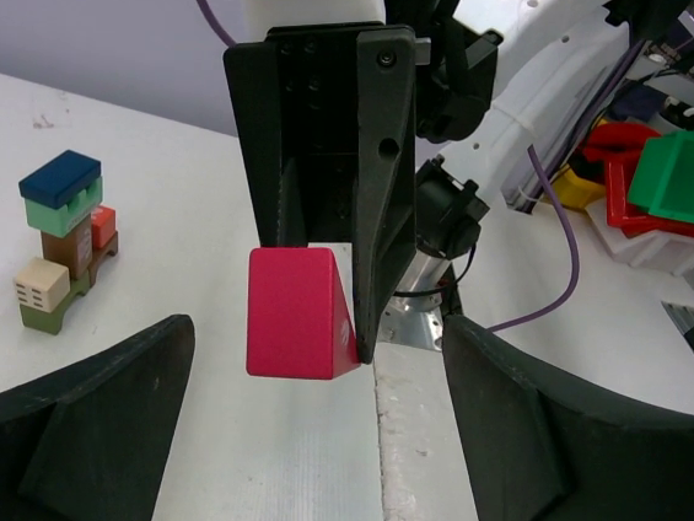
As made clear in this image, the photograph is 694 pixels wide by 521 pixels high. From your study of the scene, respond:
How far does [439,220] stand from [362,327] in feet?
1.08

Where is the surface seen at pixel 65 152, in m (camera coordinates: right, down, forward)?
(-0.230, -0.088, 0.386)

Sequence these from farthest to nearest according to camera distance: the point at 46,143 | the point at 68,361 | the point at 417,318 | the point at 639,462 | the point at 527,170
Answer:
the point at 527,170 → the point at 46,143 → the point at 417,318 → the point at 68,361 → the point at 639,462

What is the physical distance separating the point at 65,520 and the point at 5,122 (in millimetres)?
677

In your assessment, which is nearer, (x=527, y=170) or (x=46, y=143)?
(x=46, y=143)

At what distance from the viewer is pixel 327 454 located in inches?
16.42

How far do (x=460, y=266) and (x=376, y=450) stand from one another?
1.064 feet

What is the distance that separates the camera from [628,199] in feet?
2.49

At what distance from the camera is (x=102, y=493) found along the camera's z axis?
0.10 m

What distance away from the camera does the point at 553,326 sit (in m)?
0.65

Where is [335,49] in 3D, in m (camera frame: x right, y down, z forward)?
(-0.005, -0.091, 0.208)

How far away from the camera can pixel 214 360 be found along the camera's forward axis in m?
0.45

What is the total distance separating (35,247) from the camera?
477 mm

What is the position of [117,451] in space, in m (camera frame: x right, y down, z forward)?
(-0.052, 0.044, 0.107)

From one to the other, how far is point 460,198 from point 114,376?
1.425ft

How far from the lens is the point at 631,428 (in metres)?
0.06

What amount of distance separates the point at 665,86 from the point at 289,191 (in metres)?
0.78

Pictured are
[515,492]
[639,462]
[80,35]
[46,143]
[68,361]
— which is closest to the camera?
[639,462]

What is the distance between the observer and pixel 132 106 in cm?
73.6

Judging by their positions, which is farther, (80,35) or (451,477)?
(80,35)

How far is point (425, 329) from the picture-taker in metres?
0.55

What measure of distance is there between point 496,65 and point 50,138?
554 mm

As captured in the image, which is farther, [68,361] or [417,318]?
[417,318]
